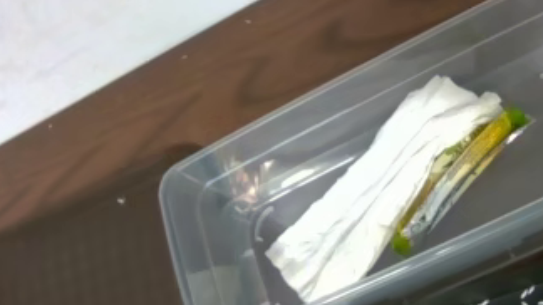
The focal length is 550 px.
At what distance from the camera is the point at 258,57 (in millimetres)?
523

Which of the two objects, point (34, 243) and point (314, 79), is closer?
point (314, 79)

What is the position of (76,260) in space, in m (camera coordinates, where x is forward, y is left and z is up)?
(0.530, 0.178, -0.101)

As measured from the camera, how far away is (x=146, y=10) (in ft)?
1.730

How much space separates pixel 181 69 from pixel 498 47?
31.1cm

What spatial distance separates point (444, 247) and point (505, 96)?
157 millimetres

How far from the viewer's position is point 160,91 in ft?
1.840

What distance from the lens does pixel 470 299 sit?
0.361 meters

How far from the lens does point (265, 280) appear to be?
43.2 centimetres

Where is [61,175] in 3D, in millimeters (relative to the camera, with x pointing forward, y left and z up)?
(577, 205, -24)

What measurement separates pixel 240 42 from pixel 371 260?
10.23 inches

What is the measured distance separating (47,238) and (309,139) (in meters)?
0.295

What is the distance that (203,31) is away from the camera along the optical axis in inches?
22.19

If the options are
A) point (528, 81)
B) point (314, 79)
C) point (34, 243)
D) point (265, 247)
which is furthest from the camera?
point (34, 243)

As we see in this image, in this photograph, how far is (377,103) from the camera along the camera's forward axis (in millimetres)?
391

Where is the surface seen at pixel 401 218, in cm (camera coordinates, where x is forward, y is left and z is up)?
(37.7, -9.3, -4.7)

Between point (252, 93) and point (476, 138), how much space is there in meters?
0.217

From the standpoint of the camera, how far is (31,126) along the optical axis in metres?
0.620

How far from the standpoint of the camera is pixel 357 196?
40.8cm

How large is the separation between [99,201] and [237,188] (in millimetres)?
173

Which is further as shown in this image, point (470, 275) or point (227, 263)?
point (227, 263)

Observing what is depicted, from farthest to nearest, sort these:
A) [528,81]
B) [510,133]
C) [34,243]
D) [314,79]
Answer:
[34,243] → [314,79] → [528,81] → [510,133]

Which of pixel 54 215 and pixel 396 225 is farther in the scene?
pixel 54 215
